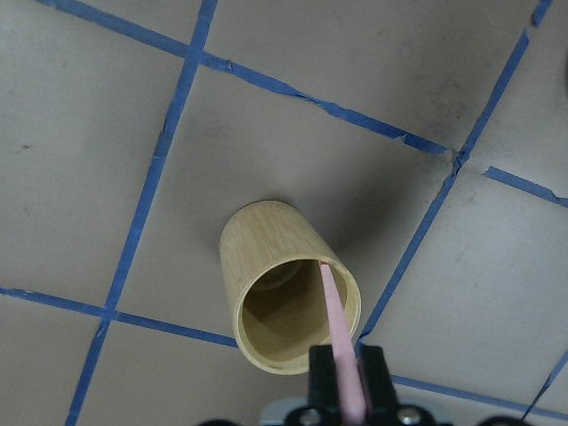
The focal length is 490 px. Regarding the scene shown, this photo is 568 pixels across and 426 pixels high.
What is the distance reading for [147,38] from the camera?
353mm

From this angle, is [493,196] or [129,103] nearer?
[129,103]

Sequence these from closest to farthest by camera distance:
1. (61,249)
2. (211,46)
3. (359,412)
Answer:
(359,412) → (211,46) → (61,249)

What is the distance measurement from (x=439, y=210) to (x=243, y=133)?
7.41 inches

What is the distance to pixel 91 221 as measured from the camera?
409 mm

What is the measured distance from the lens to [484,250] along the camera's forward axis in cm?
46.2

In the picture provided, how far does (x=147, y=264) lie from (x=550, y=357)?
43.7 cm

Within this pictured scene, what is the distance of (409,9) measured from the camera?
36.0cm

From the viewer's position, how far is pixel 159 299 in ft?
1.47

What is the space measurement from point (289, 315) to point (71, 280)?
0.19 metres

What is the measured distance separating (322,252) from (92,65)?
8.32 inches

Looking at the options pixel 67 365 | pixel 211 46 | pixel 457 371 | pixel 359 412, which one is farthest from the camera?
pixel 457 371

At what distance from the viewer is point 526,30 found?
1.232 ft

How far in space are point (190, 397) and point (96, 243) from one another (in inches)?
7.40

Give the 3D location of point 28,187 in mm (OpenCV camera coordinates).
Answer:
(-197, -20, 392)

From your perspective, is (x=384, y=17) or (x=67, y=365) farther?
(x=67, y=365)

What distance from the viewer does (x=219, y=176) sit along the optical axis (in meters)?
0.40

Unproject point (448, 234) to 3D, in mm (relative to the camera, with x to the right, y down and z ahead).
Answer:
(153, 20, 450)

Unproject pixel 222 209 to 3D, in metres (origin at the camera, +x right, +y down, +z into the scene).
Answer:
(-0.051, -0.003, 0.416)

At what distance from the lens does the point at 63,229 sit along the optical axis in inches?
16.13

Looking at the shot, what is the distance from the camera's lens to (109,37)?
35.1 cm

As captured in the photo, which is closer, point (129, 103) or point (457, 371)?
point (129, 103)

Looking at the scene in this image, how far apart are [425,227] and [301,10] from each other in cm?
21.9
